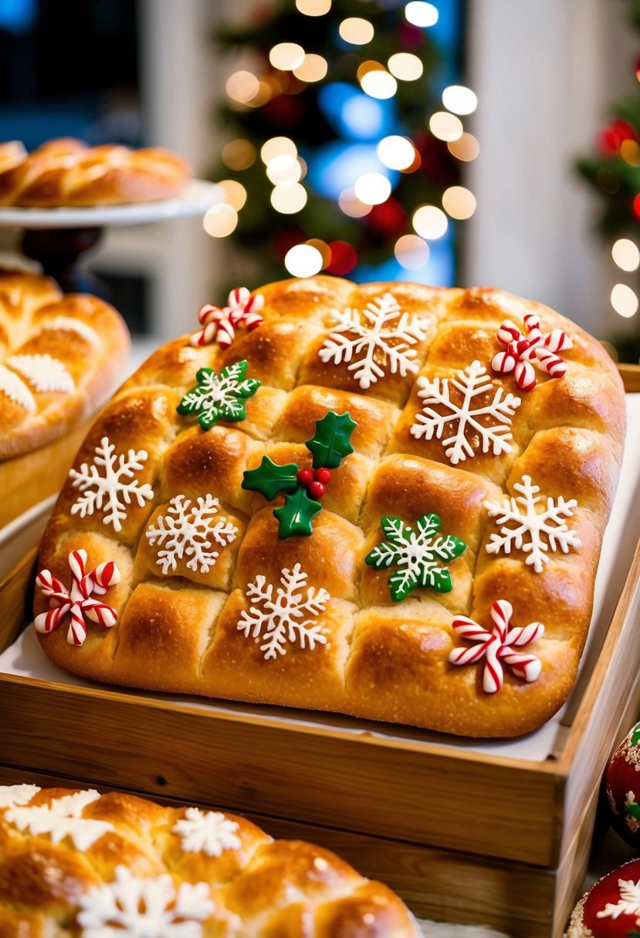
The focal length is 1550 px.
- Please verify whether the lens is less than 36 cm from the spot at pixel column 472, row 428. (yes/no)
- No
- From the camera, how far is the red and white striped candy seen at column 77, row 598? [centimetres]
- The depth is 87.9 cm.
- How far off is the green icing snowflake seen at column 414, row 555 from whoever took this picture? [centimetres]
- The green icing snowflake seen at column 414, row 555 sits about 83.7 cm away.
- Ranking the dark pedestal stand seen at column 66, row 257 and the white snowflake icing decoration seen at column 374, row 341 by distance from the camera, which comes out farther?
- Probably the dark pedestal stand.
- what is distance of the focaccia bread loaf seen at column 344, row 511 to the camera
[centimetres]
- It's 87.0 cm away.
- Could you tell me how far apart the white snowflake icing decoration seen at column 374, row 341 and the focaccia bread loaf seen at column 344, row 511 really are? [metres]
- Roughly 0.114 m.
